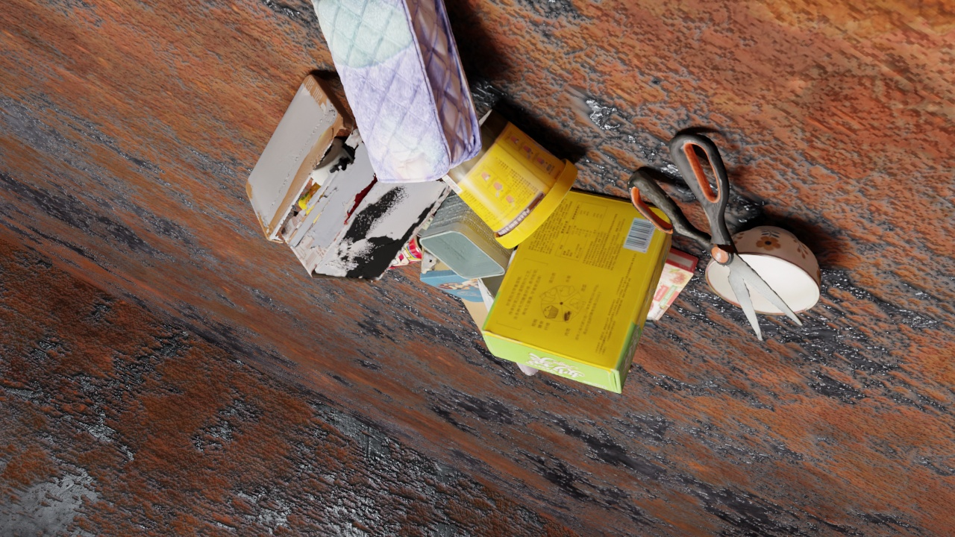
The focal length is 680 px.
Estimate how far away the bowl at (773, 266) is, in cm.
72.9
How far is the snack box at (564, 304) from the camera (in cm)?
77.8
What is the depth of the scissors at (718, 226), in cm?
68.0
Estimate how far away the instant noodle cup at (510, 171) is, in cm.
75.0
